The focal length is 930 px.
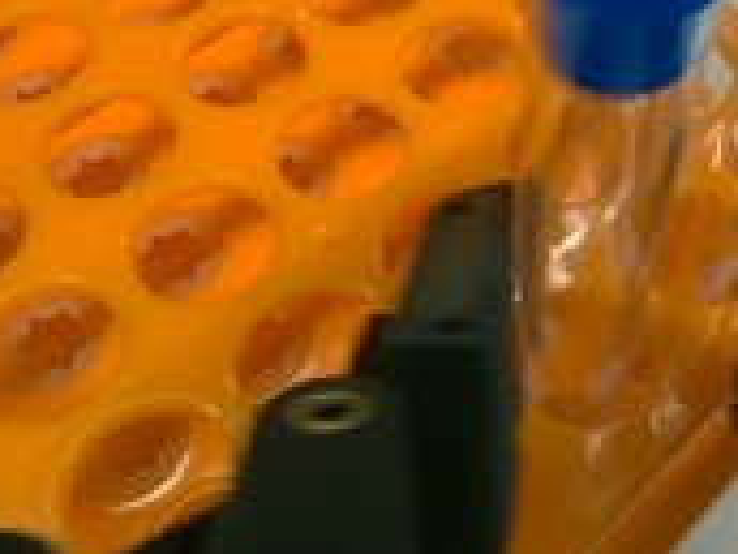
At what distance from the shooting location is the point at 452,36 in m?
0.14

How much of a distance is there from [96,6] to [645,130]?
0.361ft

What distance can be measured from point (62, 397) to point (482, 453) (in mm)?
62

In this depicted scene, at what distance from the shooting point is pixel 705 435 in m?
0.10

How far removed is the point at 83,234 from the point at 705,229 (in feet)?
0.26

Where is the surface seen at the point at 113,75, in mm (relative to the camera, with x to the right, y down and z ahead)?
(-36, -29, 142)

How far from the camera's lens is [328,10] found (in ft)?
0.48

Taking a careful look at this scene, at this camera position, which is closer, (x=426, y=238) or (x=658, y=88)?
(x=658, y=88)

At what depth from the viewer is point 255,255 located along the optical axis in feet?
0.41

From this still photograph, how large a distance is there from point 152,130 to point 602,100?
0.09 metres

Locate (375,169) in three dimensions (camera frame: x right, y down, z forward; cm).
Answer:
(0.1, -1.5, 13.0)

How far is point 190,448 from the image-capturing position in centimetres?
11.3

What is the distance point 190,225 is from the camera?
12.9 cm

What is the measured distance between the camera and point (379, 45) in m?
0.14

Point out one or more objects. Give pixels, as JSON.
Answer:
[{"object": "clear blue-capped tube", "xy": [628, 83]}]

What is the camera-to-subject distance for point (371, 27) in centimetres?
14.2

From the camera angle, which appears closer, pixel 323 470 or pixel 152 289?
pixel 323 470

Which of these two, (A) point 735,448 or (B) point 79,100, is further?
(B) point 79,100
